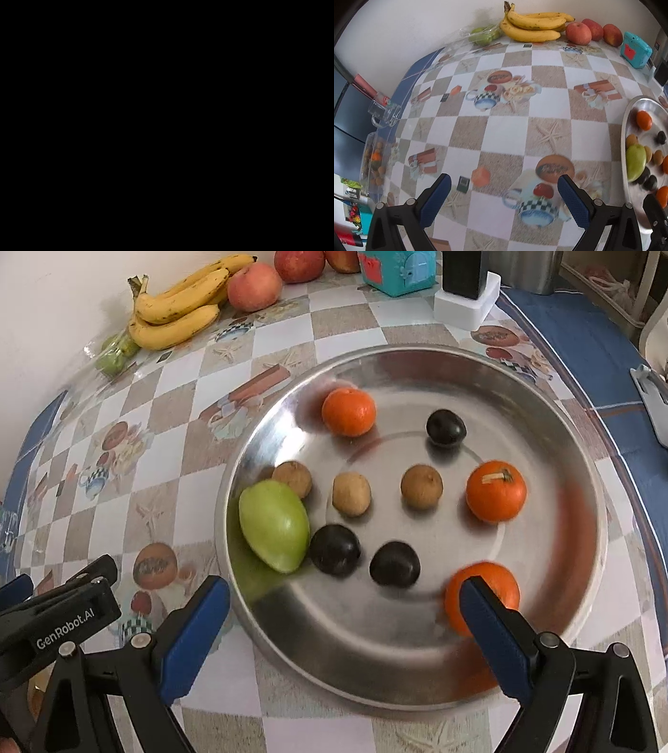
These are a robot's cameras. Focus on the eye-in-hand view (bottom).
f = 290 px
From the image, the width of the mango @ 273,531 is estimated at 3.7 cm.
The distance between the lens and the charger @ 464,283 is 20.2 cm.
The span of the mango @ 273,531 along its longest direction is 5.3 cm.
